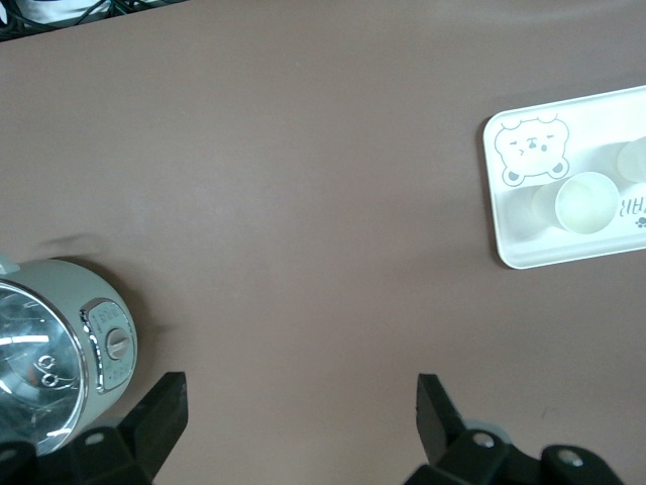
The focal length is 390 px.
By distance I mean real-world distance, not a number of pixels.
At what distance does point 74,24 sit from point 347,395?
0.675 metres

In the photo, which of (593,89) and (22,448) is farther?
(593,89)

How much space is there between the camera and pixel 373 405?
0.595 metres

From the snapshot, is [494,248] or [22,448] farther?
[494,248]

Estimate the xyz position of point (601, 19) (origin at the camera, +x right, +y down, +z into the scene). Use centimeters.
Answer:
(37.2, -30.7, 52.6)

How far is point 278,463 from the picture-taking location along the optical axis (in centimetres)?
61.0

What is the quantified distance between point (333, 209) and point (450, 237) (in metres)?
0.174

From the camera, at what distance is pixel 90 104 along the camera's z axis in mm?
561

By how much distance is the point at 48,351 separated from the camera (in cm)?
50.8

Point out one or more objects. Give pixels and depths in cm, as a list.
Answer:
- tray (517, 240): 55.7 cm
- cup (582, 203): 47.1 cm

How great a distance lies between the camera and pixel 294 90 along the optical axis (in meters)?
0.550

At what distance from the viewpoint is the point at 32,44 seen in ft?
1.823

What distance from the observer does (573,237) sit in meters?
0.554

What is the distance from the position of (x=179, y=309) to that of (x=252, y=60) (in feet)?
1.243

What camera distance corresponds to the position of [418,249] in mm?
567

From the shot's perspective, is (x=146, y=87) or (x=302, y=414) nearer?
(x=146, y=87)

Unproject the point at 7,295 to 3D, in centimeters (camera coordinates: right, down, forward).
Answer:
(-40.5, 6.2, 49.3)

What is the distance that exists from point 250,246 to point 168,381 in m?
0.441
